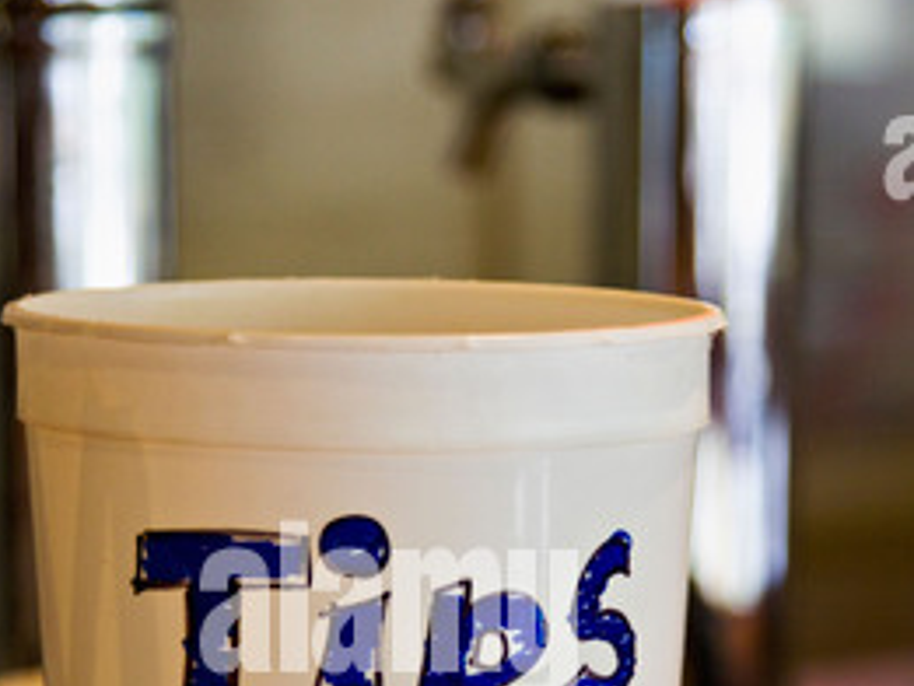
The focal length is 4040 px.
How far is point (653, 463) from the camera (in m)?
0.687
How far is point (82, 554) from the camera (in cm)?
68.6
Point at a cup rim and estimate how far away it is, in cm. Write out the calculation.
Position in the image: (369, 334)
Endpoints: (5, 313), (726, 320)
Span in the image = sqrt((726 - 5)^2 + (320 - 313)^2) = 721 px
Real span ≈ 13.0 cm
Distance from the camera = focal length * real span / span in the image = 4040 * 13.0 / 721 = 72.8 cm
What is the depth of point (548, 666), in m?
0.678
